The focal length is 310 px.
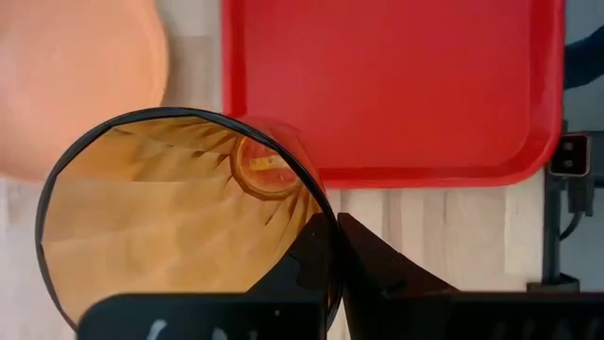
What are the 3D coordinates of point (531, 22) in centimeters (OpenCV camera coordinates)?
(24.2, -16.0, 32.2)

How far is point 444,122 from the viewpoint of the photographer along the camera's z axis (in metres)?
0.33

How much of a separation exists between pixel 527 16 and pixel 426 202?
0.738 feet

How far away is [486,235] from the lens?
34.1 cm

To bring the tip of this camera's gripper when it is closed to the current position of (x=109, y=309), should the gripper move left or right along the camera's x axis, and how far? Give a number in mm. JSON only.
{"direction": "left", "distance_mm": 32}

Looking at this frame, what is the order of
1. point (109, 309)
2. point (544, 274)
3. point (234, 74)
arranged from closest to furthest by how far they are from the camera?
point (109, 309) → point (234, 74) → point (544, 274)

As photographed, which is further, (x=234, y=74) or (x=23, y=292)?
(x=23, y=292)

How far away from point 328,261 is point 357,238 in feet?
0.04

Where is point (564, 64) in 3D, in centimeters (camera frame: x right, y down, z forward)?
(27.3, -11.3, 31.7)

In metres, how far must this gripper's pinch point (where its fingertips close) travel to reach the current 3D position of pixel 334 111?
0.24

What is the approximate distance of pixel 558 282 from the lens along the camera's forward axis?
33.9 cm

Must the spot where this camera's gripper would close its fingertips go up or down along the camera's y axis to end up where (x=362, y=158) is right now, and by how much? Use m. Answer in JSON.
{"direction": "up", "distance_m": 0.035}

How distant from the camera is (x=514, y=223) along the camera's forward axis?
0.34 metres

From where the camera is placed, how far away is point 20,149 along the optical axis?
0.34m

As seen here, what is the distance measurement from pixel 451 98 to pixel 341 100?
4.70 inches

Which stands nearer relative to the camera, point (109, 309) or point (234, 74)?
point (109, 309)

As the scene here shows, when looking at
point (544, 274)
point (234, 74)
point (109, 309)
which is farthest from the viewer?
point (544, 274)

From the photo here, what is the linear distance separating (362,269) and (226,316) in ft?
0.13

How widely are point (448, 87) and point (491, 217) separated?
0.15m

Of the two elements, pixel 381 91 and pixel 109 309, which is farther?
pixel 381 91

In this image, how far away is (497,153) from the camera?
33.2 cm

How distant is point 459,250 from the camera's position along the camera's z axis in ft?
1.12

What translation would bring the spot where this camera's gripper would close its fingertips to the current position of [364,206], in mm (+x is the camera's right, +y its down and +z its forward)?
(57, 18, 230)

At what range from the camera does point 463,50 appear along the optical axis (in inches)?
12.80

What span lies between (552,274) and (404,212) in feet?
0.59

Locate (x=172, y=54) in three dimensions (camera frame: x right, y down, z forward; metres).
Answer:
(-0.144, -0.129, 0.331)

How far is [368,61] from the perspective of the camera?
12.88 inches
